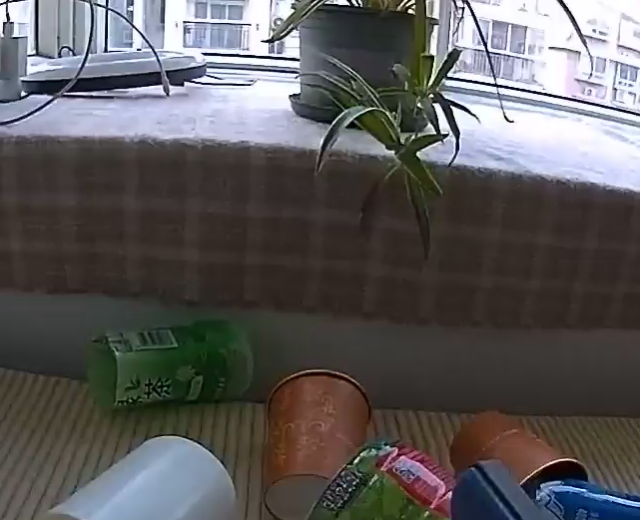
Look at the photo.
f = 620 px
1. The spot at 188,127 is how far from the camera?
Approximately 0.486 metres
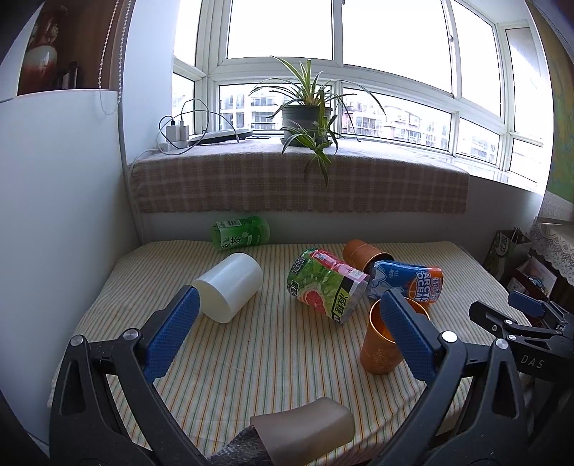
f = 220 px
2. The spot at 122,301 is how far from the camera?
Approximately 0.280 metres
